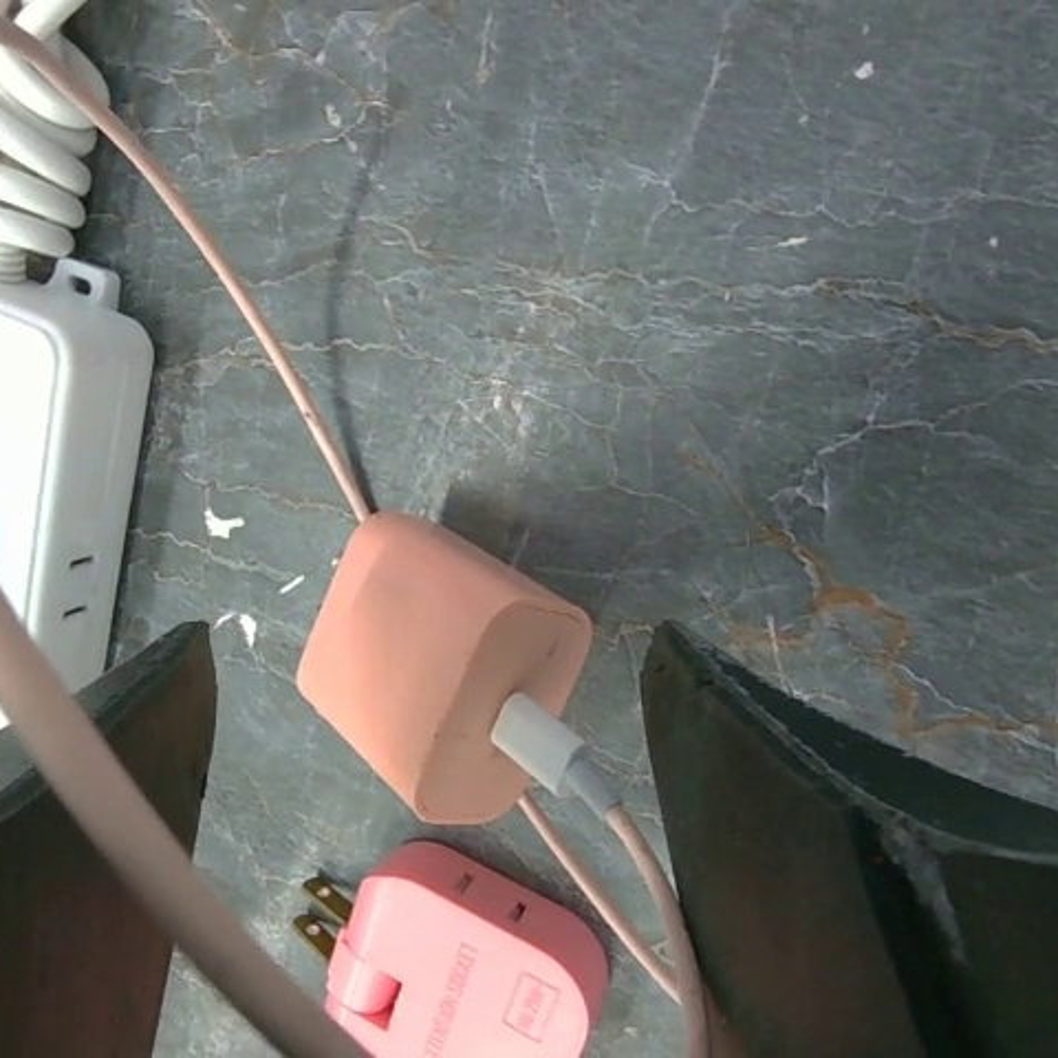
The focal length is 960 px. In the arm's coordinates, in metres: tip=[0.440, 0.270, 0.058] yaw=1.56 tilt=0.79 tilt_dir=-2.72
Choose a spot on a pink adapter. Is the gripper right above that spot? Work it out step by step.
Pink adapter: pixel (466, 964)
Where the gripper would land: (458, 619)
Offset right in the image: about -0.006 m
Offset up in the image: about -0.080 m
Image right, in the arm's axes = (cos(yaw), sin(yaw)) = (cos(1.56), sin(1.56)) = (0.011, 1.000)
Image up, in the arm's axes = (-sin(yaw), cos(yaw)) = (-1.000, 0.011)
Move = offset right * image right + offset up * image up = -0.006 * (0.011, 1.000) + (-0.080) * (-1.000, 0.011) = (0.080, -0.007) m
Goal = tip + move = (0.440, 0.270) + (0.080, -0.007) = (0.520, 0.263) m
Length of the move = sqrt(0.080^2 + (-0.007)^2) = 0.080 m
Lined up (within 0.02 m)? 0.080 >= 0.02, so no
